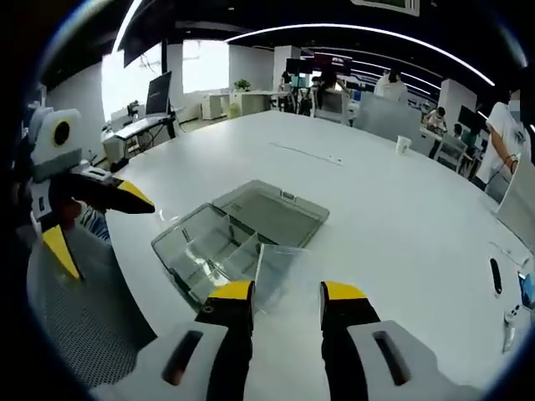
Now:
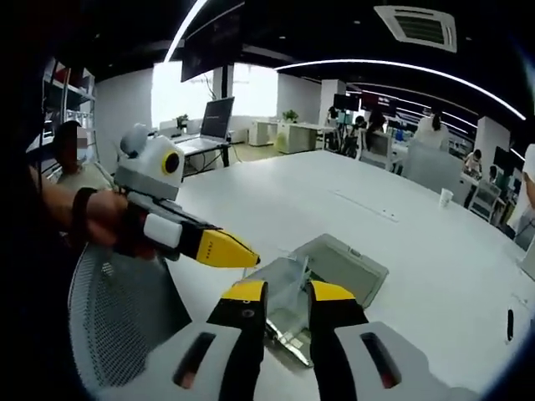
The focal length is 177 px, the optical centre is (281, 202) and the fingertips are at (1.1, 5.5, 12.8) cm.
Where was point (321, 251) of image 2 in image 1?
[251, 198]
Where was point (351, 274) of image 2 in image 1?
[286, 219]
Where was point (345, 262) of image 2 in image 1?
[280, 208]
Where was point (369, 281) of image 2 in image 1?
[307, 224]
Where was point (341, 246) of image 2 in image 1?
[272, 191]
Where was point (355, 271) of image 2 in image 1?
[291, 216]
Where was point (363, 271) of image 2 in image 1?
[299, 215]
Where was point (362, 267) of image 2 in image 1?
[297, 211]
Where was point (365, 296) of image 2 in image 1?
[301, 240]
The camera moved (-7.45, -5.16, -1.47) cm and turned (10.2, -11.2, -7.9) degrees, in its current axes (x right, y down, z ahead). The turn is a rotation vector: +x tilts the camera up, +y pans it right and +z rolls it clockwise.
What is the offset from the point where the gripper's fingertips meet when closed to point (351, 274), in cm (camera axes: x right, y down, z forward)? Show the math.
Match in image 1: (286, 219)
Lens distortion: too large to triangulate
Estimated depth ~ 28.4 cm
Right of the camera ~ 12.7 cm
Down from the camera ~ 13.1 cm
From the fingertips = (right, down, depth) - fingertips = (12.7, 13.1, 28.4) - (1.1, 5.5, 12.8) = (11.6, 7.6, 15.6) cm
Would the fingertips close on that exact spot? no
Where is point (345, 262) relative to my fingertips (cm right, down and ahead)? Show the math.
Match in image 1: (280, 208)
Lens distortion: too large to triangulate
Estimated depth ~ 31.0 cm
Right of the camera ~ 12.3 cm
Down from the camera ~ 11.6 cm
From the fingertips = (right, down, depth) - fingertips = (12.3, 11.6, 31.0) - (1.1, 5.5, 12.8) = (11.2, 6.1, 18.2) cm
Would the fingertips close on that exact spot? no
